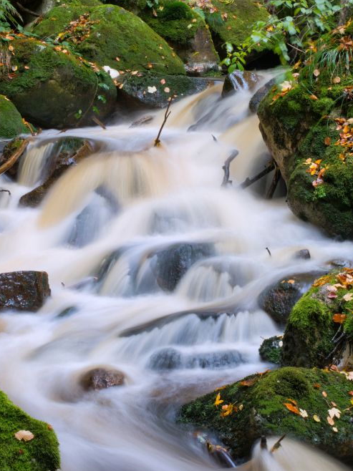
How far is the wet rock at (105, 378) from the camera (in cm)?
460.5
